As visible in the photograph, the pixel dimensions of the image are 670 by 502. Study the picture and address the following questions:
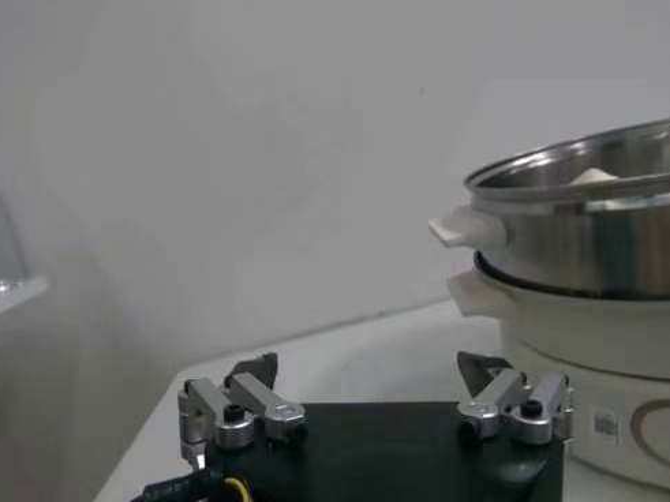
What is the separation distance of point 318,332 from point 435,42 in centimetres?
46.8

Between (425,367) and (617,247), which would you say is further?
(425,367)

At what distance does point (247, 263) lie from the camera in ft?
2.316

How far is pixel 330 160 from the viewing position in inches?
26.40

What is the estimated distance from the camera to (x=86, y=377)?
0.748 meters

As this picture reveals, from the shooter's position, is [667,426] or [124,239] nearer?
[667,426]

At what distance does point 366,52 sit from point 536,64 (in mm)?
249

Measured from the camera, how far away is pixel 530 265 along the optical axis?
30.6cm

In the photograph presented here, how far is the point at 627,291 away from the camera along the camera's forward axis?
10.03 inches

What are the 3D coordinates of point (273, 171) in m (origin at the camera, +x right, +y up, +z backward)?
(-0.091, 0.119, -0.673)

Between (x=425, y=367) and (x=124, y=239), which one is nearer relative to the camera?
(x=425, y=367)

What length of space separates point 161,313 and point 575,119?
70.6cm

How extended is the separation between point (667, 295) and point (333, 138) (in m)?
0.498

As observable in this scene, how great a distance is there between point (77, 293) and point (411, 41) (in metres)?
0.635

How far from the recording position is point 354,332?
0.690 meters

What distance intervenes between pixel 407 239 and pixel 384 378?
0.799 ft

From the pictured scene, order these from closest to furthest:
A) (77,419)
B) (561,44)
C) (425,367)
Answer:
(425,367) < (561,44) < (77,419)

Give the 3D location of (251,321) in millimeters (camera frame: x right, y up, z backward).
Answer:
(-135, -114, -729)

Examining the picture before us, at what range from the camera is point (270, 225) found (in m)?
0.692

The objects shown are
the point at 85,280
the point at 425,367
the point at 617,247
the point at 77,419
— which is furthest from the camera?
the point at 77,419

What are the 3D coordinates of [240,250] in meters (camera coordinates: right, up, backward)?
(-0.146, 0.001, -0.700)

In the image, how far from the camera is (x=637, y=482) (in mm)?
301

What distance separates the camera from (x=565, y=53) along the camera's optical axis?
63.9 centimetres
